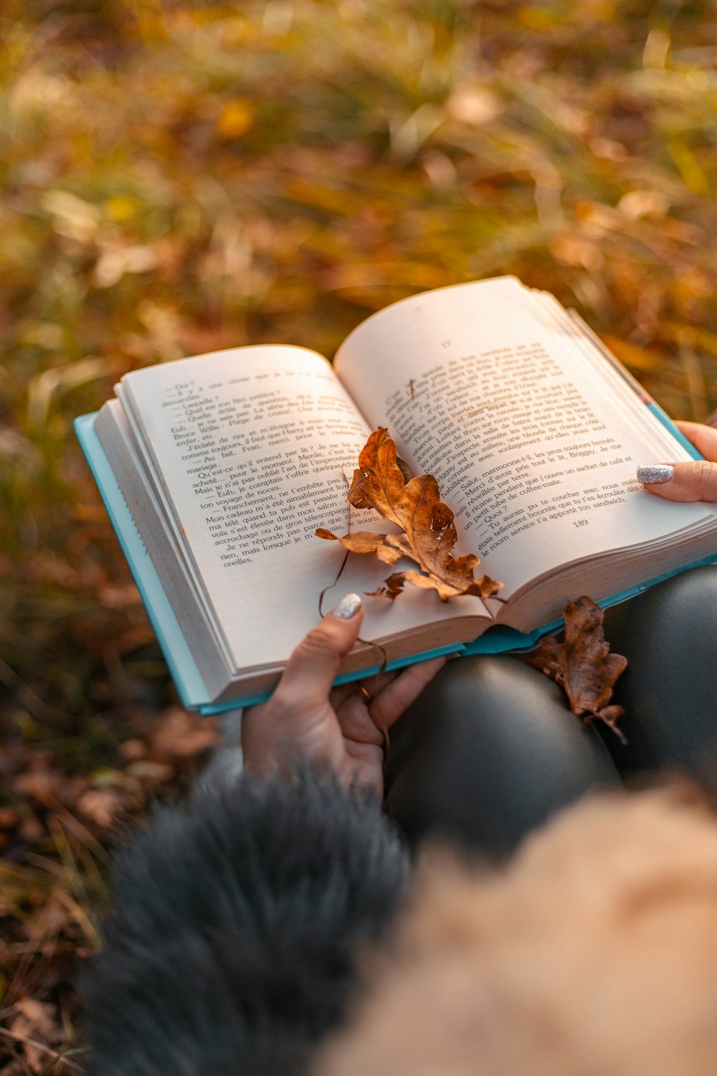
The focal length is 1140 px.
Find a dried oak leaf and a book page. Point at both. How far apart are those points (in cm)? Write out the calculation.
Dried oak leaf: pixel (413, 523), depth ≈ 61.3 cm
Book page: pixel (264, 492), depth ≈ 62.0 cm
Difference across the image ≈ 8.3 cm
Depth difference = 62.0 − 61.3 = 0.7 cm
Total distance = √(difference across the image² + depth difference²) = √(8.3² + 0.7²) = 8.3 cm
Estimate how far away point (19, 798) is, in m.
0.82
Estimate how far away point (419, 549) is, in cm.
60.2
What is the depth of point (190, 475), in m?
0.62
